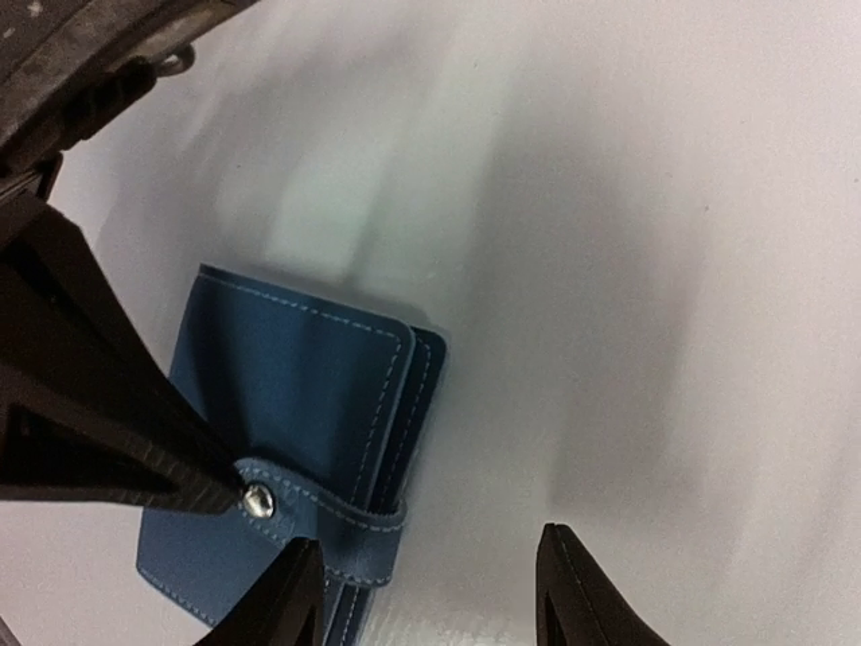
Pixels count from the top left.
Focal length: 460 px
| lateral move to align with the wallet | Left by 1.0 in |
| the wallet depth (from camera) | 4.3 in |
